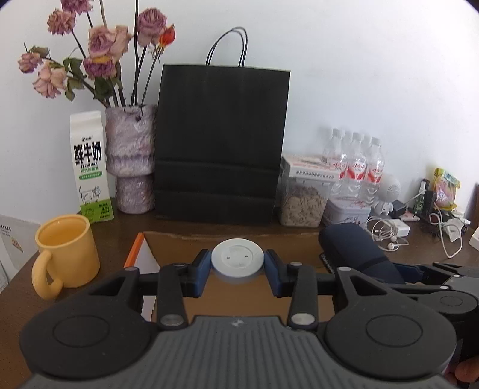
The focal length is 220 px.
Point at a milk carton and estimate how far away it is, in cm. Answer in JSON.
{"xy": [91, 167], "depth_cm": 37.6}
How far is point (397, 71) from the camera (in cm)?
45.4
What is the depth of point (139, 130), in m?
0.406
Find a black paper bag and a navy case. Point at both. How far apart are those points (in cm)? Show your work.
Black paper bag: pixel (221, 143), depth ≈ 42.7 cm
Navy case: pixel (353, 251), depth ≈ 19.6 cm
Offset in the image plane ≈ 21.7 cm
Depth offset = 42.7 − 19.6 = 23.1 cm
Straight-line distance = √(offset in the image plane² + depth offset²) = √(21.7² + 23.1²) = 31.7 cm
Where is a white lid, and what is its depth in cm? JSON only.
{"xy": [237, 258], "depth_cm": 13.6}
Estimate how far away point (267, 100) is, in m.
0.392
